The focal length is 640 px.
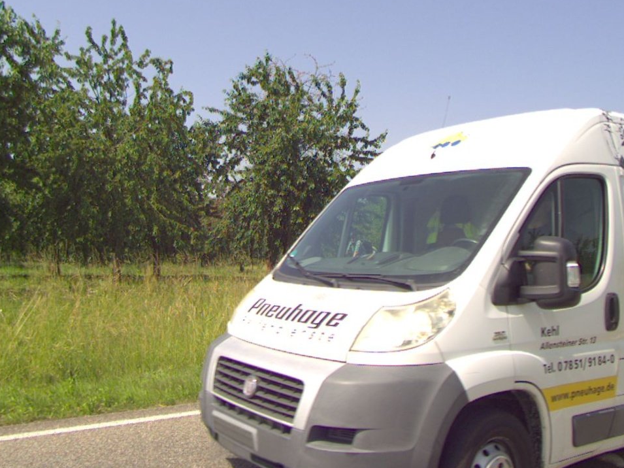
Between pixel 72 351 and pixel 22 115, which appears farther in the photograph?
pixel 22 115

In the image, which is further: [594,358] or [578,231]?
[578,231]

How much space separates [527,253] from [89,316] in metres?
5.40

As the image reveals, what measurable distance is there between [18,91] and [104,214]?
373 centimetres

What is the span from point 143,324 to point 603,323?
6558 millimetres

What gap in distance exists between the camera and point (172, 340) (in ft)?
28.7

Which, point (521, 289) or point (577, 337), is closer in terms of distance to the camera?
point (577, 337)

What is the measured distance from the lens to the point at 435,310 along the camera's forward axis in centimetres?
456

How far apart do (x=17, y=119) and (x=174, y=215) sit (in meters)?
5.28

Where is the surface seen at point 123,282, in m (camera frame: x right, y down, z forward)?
(-3.25, 0.80, 10.80)

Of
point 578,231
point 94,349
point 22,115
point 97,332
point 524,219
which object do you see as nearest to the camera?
point 578,231

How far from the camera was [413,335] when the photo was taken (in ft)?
15.1

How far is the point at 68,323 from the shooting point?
9.11m

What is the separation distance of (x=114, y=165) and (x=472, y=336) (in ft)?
50.3

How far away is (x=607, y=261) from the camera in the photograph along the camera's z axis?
4.29m

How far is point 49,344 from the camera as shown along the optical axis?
26.0ft

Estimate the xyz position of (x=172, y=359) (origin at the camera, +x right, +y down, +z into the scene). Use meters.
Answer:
(-1.87, 1.61, 8.40)

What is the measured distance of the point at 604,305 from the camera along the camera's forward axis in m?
4.20

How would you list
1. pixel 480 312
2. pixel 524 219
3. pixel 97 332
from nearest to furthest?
1. pixel 480 312
2. pixel 524 219
3. pixel 97 332

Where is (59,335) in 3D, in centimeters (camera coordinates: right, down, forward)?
(-323, 125, 792)

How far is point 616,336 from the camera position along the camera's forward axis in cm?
425

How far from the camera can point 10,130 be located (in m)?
14.5

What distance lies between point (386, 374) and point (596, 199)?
2.50 meters
